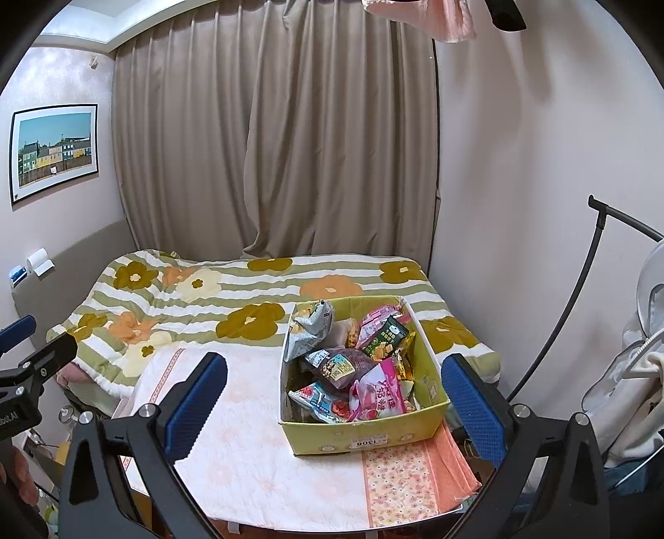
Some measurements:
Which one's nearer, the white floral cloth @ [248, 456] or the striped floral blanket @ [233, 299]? The white floral cloth
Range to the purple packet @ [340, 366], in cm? ~37.2 centimeters
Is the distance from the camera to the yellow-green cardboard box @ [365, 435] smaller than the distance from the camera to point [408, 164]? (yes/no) Yes
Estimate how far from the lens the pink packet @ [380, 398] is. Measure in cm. ~34.2 centimeters
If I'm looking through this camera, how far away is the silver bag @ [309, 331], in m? ~0.416 meters
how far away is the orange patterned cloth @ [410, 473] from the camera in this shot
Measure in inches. ~12.4 inches
